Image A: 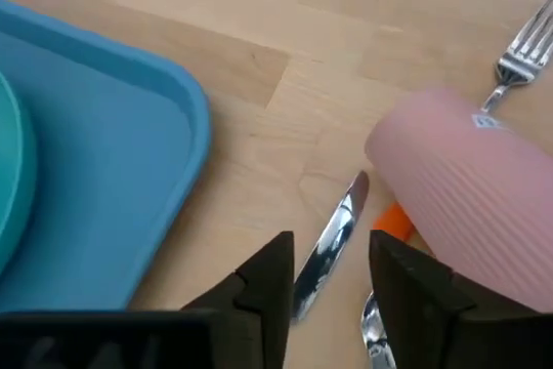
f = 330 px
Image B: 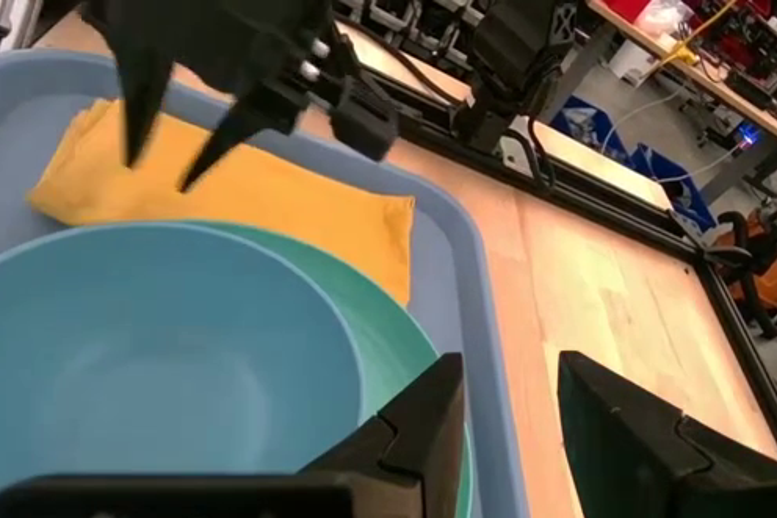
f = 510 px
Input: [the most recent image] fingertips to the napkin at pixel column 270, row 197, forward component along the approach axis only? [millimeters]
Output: 274 mm
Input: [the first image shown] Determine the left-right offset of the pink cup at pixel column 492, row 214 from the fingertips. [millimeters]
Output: Right 75 mm
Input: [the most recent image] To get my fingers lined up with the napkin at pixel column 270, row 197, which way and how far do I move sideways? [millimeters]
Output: Left 150 mm
